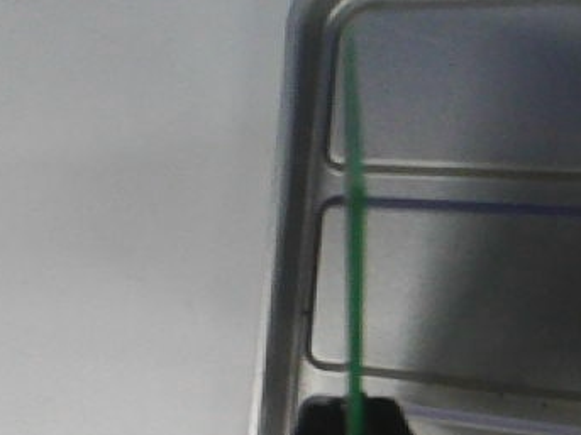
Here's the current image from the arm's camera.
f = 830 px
Input: Quick check: how far is pixel (x=285, y=244) from pixel (x=165, y=56) in centimeters? A rough figure will do.
Output: The real-world distance between pixel (x=285, y=244) and pixel (x=165, y=56) is approximately 6 cm.
Input: Quick check: how far is pixel (x=490, y=16) from pixel (x=253, y=75) in centimeters? A rough figure will do.
Output: The real-world distance between pixel (x=490, y=16) and pixel (x=253, y=75) is approximately 6 cm.
Input: Quick check: how far is pixel (x=327, y=173) from the silver-grey tray at (x=288, y=190) in centimeters? A rough figure will do.
Output: The real-world distance between pixel (x=327, y=173) and the silver-grey tray at (x=288, y=190) is approximately 1 cm.
Input: Quick check: how far is pixel (x=258, y=99) from pixel (x=309, y=393) in centimeters? A rough figure will do.
Output: The real-world distance between pixel (x=258, y=99) and pixel (x=309, y=393) is approximately 7 cm.
